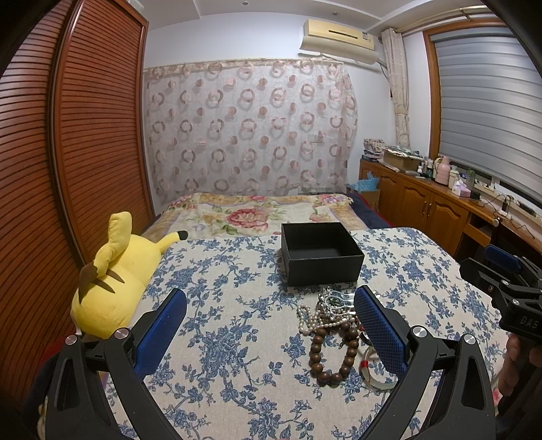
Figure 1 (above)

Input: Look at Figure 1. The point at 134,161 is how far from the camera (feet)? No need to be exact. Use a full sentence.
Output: The image puts the point at 134,161 at a depth of 3 ft.
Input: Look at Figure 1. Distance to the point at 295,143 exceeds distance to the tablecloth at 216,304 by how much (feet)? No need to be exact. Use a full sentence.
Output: Taking the tablecloth at 216,304 as the reference, the point at 295,143 is farther away by 6 ft.
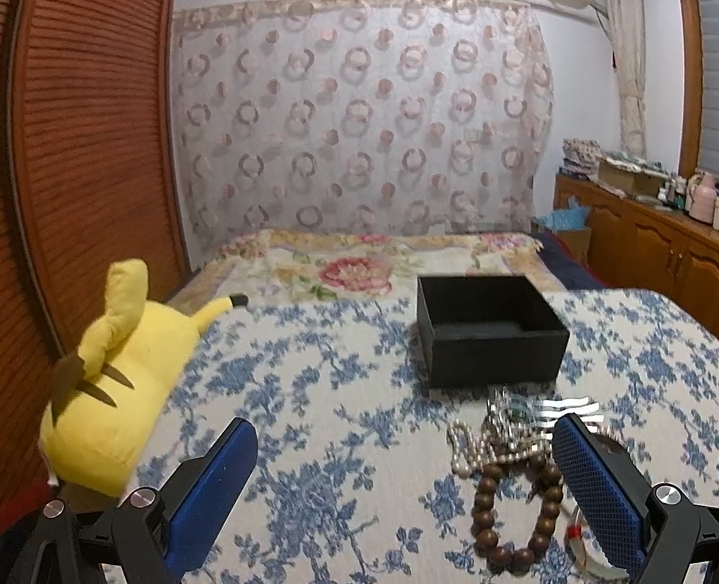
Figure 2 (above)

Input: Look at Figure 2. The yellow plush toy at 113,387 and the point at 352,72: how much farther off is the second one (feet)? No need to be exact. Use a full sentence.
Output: The range offset of the point at 352,72 beyond the yellow plush toy at 113,387 is 5 ft.
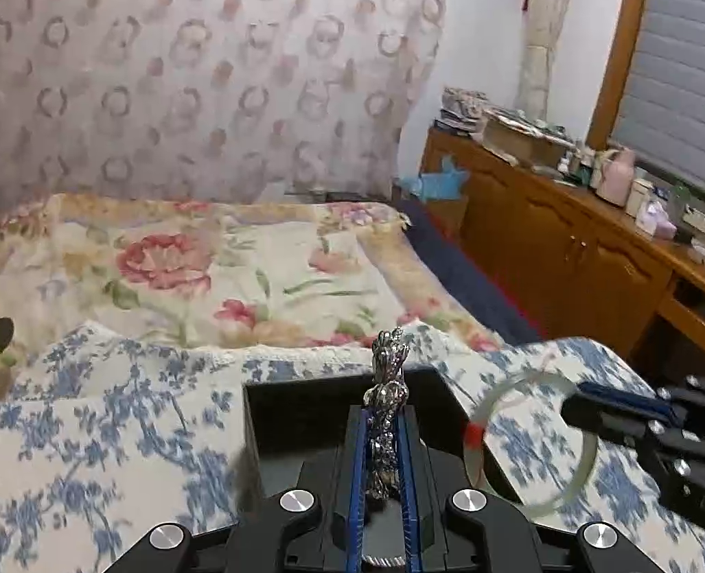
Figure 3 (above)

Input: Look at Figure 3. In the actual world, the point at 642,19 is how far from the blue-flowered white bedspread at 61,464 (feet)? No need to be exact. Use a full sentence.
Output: In the real scene, the point at 642,19 and the blue-flowered white bedspread at 61,464 are separated by 8 ft, point to point.
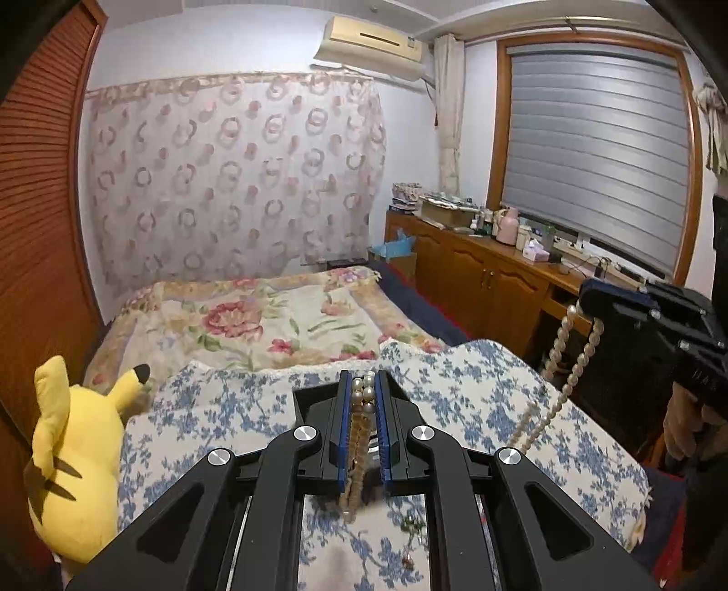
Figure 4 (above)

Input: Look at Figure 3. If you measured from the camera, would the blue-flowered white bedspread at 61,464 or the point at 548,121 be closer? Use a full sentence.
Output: The blue-flowered white bedspread at 61,464 and the point at 548,121 differ in depth, and the closer of them is the blue-flowered white bedspread at 61,464.
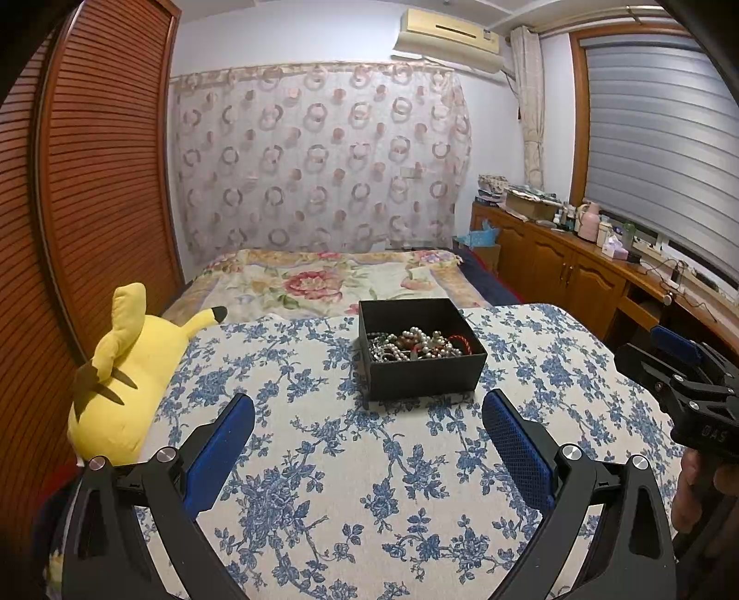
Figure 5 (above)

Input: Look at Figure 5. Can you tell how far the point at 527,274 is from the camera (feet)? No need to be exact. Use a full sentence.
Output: By my estimate, the point at 527,274 is 5 ft from the camera.
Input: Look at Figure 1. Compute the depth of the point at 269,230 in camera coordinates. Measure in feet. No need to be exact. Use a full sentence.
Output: From the lens, the point at 269,230 is about 4 ft away.
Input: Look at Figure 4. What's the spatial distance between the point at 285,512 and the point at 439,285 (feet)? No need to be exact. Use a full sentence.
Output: The distance of the point at 285,512 from the point at 439,285 is about 6 ft.
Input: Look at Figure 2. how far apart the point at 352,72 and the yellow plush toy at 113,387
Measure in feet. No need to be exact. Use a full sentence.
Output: The Euclidean distance from the point at 352,72 to the yellow plush toy at 113,387 measures 7 ft.
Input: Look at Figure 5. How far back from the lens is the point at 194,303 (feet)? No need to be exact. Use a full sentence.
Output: Relative to the camera, the point at 194,303 sits at a depth of 3 ft.
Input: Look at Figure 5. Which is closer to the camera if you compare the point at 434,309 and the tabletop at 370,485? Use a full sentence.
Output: The nearer to the camera, of the point at 434,309 and the tabletop at 370,485, is the tabletop at 370,485.
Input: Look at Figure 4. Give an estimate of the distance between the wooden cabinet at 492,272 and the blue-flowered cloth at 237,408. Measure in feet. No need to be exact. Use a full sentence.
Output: As the crow flies, the wooden cabinet at 492,272 to the blue-flowered cloth at 237,408 is 5 ft.
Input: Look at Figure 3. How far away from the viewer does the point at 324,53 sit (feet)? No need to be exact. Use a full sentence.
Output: The point at 324,53 lies at roughly 6 ft from the camera.
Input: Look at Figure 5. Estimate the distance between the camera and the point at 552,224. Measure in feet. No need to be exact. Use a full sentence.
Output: The distance between the camera and the point at 552,224 comes out to 5 ft.
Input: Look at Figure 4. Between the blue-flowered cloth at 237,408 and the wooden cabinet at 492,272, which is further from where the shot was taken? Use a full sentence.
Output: Looking at the wooden cabinet at 492,272 and the blue-flowered cloth at 237,408, the one further back is the wooden cabinet.
